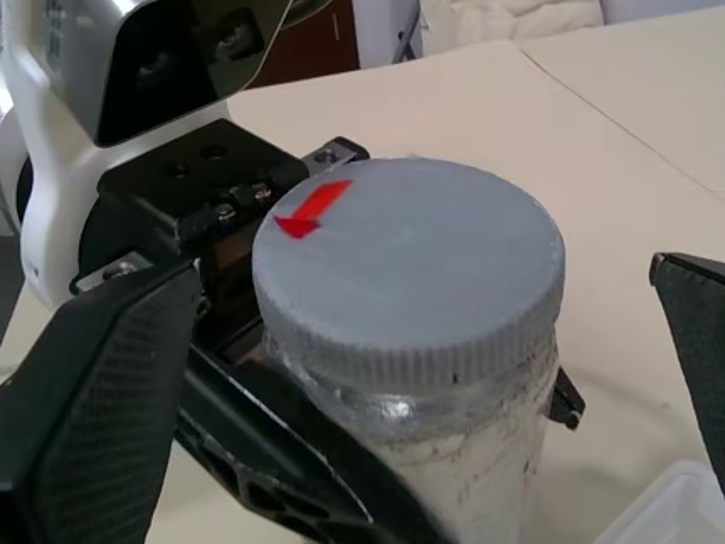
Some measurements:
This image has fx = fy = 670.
Query: From where this photo was taken, how far away is the lid seen at (409, 268)?
1) 42 cm
2) 5 cm
3) 10 cm
4) 21 cm
Result: 3
Query: Farther one, the spot at (238, 245) or the spot at (485, 186)?
1) the spot at (485, 186)
2) the spot at (238, 245)
Result: 2
Query: How far does the camera sit from the spot at (300, 216)?
1) 11 cm
2) 2 cm
3) 6 cm
4) 4 cm
Result: 1
Query: Which is the far one, the spot at (83, 234) or the spot at (372, 248)?
1) the spot at (83, 234)
2) the spot at (372, 248)
Result: 1
Query: Is the spot at (463, 182) less than 6 cm from the camera?
1) No
2) Yes
Result: 1
Query: Tell me the distance from the viewpoint to the spot at (306, 329).
1) 20 cm
2) 43 cm
3) 9 cm
Result: 3
